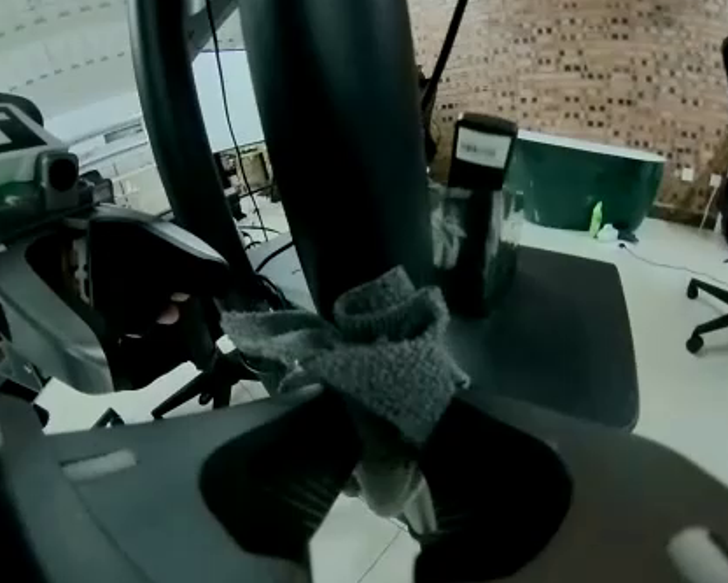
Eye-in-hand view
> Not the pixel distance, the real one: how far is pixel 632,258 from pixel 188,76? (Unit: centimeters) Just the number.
187.8
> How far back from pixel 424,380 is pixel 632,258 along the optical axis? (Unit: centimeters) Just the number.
95.8
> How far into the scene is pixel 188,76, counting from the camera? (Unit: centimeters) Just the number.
15.9
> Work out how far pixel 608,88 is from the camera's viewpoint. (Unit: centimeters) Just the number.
107.5
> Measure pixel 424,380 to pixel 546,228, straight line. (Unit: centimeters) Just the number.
196.8
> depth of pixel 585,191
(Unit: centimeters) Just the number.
123.2
